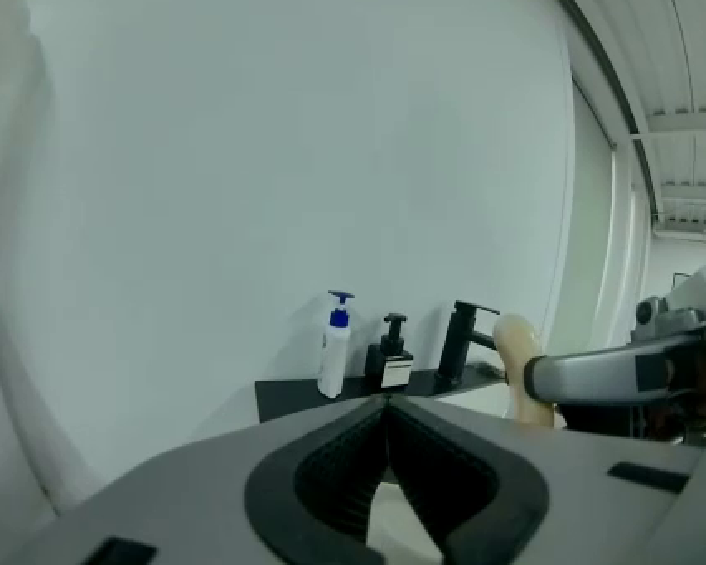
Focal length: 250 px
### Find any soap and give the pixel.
(517, 348)

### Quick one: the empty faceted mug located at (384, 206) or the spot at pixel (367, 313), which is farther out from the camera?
No empty faceted mug visible

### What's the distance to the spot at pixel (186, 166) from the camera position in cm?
31.6

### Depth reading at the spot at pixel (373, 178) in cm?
43.2

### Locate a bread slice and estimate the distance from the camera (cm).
No bread slice visible

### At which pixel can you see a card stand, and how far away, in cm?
Card stand not visible

